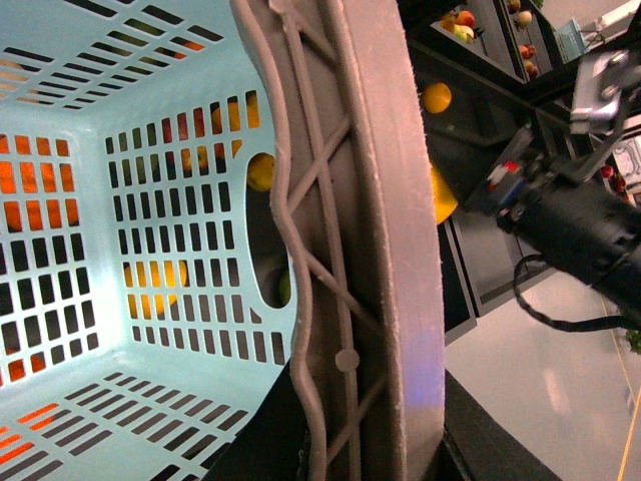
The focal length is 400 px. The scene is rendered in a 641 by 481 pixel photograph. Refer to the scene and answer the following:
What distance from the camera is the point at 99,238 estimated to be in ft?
1.028

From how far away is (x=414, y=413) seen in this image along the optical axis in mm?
64

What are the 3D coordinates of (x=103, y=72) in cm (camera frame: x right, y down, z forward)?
(-13.4, -10.7, 24.5)

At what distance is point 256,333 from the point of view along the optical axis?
288mm

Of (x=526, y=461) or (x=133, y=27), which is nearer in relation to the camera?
(x=526, y=461)

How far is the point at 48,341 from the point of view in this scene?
10.90 inches

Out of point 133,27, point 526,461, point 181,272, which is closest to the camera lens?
point 526,461

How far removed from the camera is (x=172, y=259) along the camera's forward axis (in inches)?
11.52

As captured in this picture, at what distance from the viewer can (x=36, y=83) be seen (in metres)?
0.243

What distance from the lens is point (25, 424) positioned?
26.1 cm

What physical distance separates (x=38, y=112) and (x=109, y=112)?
0.152ft

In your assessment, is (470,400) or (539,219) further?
(539,219)

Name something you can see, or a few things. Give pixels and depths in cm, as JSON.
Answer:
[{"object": "handle", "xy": [371, 252], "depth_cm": 6.8}]

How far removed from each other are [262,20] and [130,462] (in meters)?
0.246

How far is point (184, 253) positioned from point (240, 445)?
24.1cm

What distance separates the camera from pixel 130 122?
29.0cm

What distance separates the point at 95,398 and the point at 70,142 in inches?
7.50

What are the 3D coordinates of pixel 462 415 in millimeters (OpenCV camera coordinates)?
(26, 31, 73)
